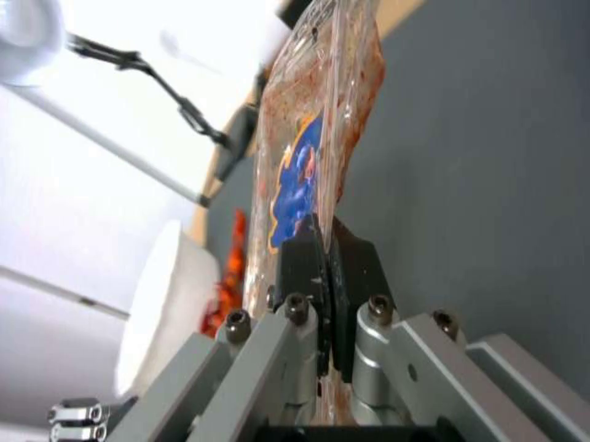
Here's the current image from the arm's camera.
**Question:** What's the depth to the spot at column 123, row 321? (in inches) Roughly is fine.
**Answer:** 43

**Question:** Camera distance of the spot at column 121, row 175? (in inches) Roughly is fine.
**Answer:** 45

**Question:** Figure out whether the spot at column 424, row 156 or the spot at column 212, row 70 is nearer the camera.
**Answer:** spot at column 424, row 156

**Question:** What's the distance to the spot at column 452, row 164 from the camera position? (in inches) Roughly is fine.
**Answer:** 9

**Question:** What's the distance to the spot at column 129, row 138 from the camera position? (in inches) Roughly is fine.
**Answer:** 44

